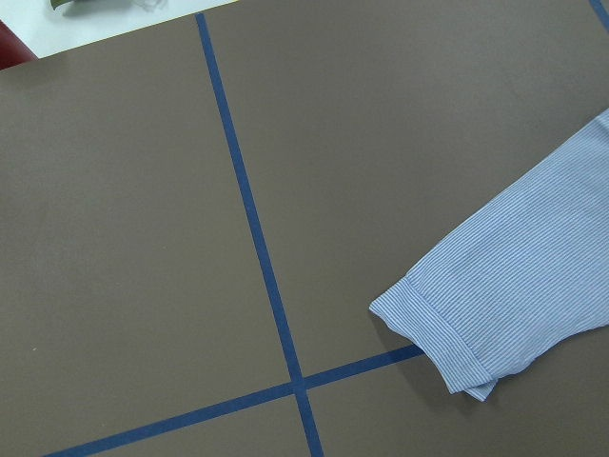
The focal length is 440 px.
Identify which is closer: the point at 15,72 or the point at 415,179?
the point at 415,179

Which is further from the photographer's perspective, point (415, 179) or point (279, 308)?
point (415, 179)

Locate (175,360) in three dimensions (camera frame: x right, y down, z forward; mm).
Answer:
(-111, 111, 381)

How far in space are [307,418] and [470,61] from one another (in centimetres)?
37.1

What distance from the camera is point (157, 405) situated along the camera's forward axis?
1.220 ft

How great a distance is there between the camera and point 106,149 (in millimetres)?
439

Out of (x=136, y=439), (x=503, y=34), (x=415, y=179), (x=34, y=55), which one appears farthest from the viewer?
(x=34, y=55)

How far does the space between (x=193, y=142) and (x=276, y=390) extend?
0.807 feet

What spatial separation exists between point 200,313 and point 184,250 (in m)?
0.06

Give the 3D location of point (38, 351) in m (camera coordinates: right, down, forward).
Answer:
(-0.235, 0.107, 0.389)

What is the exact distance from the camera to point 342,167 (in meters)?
0.42

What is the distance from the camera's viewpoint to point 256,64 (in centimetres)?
45.6

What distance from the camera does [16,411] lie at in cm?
37.7

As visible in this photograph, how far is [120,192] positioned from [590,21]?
0.50 m

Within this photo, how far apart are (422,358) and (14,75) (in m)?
0.50

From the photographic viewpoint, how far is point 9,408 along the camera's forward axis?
37.7 cm

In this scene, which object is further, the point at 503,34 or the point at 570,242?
the point at 503,34

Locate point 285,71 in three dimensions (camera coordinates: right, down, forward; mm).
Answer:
(-19, -162, 451)

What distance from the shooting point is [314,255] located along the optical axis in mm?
399

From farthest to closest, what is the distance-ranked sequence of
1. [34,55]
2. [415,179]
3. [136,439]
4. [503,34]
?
[34,55] → [503,34] → [415,179] → [136,439]

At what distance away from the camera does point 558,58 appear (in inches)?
17.24

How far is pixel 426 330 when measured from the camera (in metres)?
0.36

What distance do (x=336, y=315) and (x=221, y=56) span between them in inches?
11.41
